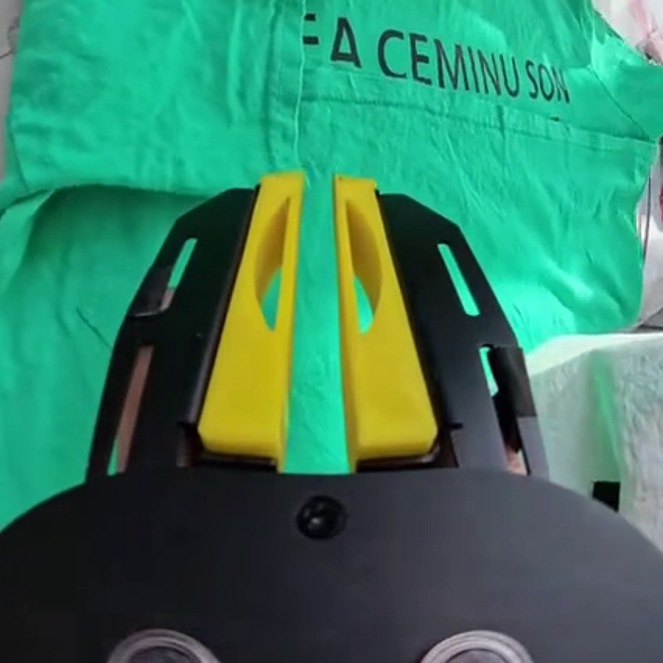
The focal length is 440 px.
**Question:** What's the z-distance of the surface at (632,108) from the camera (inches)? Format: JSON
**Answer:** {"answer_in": 18.1}

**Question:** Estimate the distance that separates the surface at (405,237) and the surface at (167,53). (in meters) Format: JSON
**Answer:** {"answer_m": 0.165}

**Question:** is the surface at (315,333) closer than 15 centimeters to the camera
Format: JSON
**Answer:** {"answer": false}

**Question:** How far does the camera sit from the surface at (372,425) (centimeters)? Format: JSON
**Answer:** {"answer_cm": 7.2}

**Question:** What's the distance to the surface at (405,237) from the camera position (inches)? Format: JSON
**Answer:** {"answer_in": 3.9}

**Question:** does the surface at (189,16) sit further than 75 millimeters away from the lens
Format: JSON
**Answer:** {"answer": true}

